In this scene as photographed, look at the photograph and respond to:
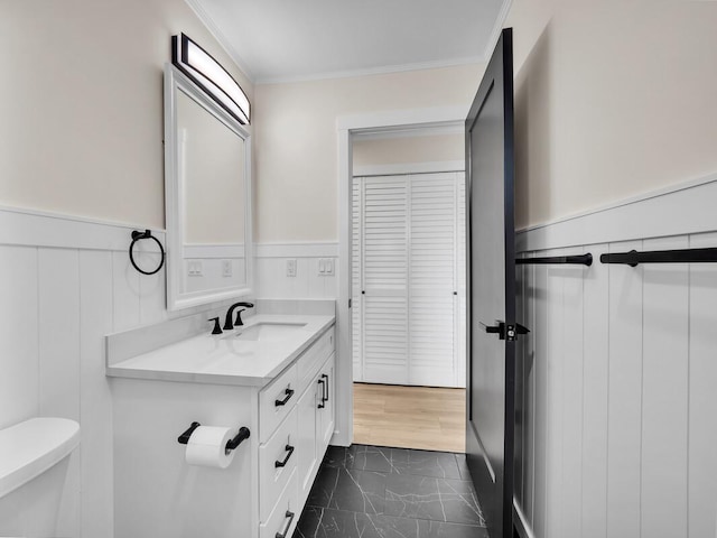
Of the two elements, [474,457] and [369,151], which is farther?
[369,151]

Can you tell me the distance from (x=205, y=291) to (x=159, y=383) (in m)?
0.63

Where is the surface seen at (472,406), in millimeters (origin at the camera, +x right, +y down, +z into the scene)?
(649, 784, 1882)

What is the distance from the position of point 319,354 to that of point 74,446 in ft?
3.47

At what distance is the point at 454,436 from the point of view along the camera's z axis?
7.42 ft

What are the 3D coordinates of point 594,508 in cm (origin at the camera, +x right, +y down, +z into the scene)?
(65, 66, 91)

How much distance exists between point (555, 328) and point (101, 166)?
1.65 metres

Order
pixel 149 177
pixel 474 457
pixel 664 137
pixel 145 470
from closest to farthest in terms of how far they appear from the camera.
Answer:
1. pixel 664 137
2. pixel 145 470
3. pixel 149 177
4. pixel 474 457

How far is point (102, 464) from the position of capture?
1118 millimetres

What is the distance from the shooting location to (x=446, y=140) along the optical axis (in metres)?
3.02

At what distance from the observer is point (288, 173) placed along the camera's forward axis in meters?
2.23

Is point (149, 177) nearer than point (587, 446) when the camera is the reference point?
No

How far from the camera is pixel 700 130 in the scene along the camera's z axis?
1.91ft

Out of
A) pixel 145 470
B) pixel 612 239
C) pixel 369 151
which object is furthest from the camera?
pixel 369 151

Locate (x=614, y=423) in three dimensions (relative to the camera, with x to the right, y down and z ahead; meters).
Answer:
(0.65, 0.39, 0.83)

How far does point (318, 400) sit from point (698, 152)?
5.47ft

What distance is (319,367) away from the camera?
176cm

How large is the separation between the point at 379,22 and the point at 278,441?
6.70 feet

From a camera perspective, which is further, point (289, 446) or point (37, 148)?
point (289, 446)

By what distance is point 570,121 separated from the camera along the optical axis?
40.4 inches

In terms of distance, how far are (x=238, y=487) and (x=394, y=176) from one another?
8.79 feet

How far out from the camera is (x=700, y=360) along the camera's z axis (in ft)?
1.95

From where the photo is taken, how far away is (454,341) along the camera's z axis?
3049 millimetres
